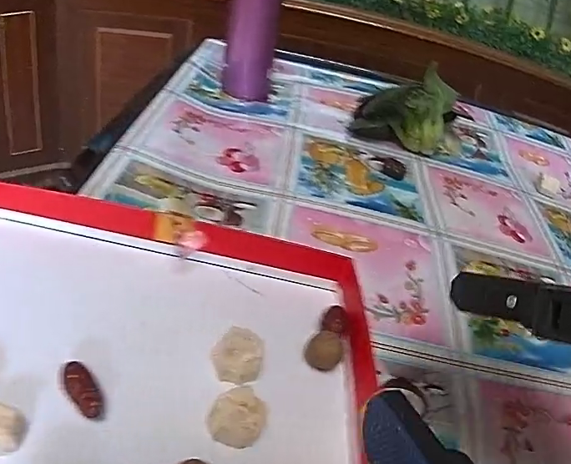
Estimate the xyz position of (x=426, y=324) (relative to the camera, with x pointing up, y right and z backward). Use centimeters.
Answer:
(-6.4, 10.4, -35.7)

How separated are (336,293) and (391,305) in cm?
4.5

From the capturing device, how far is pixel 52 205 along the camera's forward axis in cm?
31.7

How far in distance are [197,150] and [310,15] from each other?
997mm

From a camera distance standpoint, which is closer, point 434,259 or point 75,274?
point 75,274

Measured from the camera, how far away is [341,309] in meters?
0.323

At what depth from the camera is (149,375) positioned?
0.255 metres

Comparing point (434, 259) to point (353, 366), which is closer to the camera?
point (353, 366)

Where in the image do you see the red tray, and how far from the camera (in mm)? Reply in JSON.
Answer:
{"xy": [361, 365], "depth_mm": 287}

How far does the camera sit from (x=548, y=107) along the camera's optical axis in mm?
1434

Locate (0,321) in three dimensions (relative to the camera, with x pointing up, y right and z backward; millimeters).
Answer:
(-50, -156, -250)

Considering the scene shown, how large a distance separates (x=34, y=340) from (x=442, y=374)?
254mm

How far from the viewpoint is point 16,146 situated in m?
1.485

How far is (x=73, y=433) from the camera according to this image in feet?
0.701

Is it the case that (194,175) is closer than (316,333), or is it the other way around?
(316,333)

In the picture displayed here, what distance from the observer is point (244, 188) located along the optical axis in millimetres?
449

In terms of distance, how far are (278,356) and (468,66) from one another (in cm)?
133.5

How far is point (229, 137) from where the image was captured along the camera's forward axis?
0.523 meters
